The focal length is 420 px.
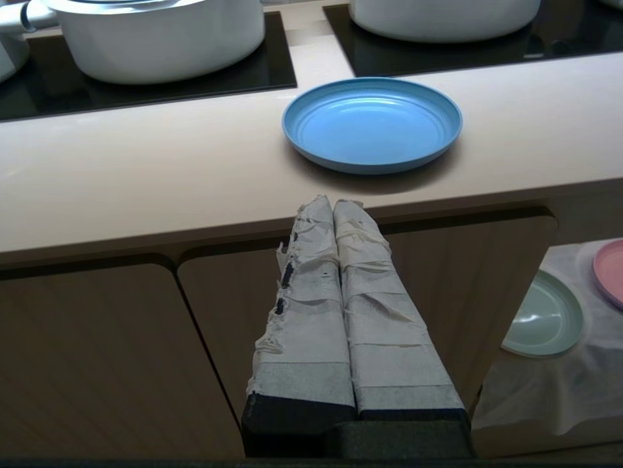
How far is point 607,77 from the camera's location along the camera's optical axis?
57.4 cm

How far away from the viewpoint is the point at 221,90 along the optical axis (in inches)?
23.63

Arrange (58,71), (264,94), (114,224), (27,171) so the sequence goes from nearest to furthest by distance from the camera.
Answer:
(114,224)
(27,171)
(264,94)
(58,71)

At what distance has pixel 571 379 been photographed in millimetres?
743

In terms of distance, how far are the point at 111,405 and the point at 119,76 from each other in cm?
46.9

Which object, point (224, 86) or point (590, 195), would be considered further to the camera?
point (224, 86)

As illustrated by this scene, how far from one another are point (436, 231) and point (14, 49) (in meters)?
0.70

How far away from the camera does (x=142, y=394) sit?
567 mm

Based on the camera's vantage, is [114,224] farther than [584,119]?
No

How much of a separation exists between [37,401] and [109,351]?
0.541ft

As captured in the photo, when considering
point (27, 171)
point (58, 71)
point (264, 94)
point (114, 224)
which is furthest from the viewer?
point (58, 71)

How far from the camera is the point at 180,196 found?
1.412ft

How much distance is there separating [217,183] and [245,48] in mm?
295

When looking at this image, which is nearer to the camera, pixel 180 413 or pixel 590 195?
pixel 590 195

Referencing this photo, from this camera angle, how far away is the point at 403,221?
43.3 centimetres

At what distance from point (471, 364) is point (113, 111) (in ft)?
2.07

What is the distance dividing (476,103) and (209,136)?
335mm

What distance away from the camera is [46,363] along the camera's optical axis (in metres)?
0.50

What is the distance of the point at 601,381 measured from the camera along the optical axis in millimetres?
750

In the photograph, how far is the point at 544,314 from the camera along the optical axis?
0.77 metres

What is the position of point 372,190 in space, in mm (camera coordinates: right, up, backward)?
(59, 43, -420)

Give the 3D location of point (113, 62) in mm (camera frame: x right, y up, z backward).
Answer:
(-279, 242, -586)

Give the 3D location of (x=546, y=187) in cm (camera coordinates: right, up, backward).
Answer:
(22.7, 4.5, -41.4)
